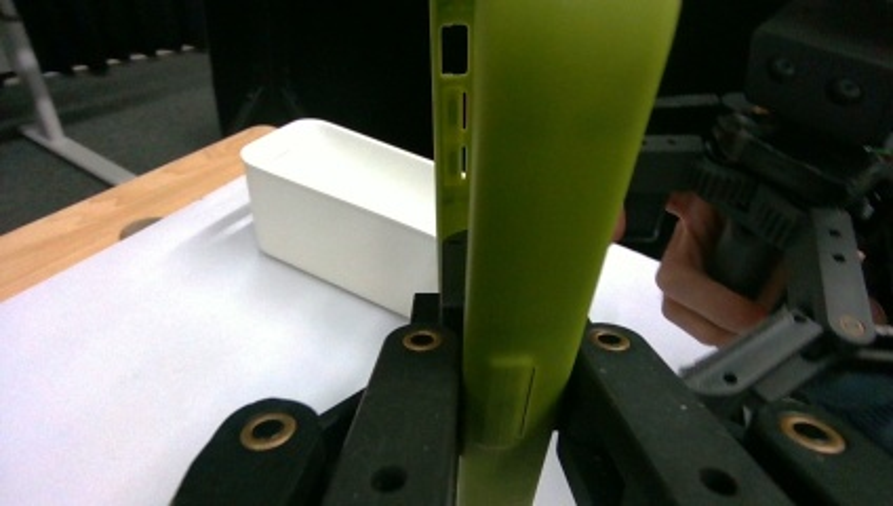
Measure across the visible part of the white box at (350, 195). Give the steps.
Real size ≈ 12.6 cm
Endpoints: (316, 275), (374, 139)
Size in pixels = √((374 − 316)² + (275 − 139)²) = 148 px
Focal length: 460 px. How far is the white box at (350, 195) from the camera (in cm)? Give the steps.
Depth = focal length × real size / size in pixels = 460 × 12.6 / 148 = 39.2 cm
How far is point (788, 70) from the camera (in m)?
0.14
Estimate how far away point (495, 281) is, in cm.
5.9
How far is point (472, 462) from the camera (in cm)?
8.2
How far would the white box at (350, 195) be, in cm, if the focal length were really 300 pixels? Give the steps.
Depth = focal length × real size / size in pixels = 300 × 12.6 / 148 = 25.5 cm
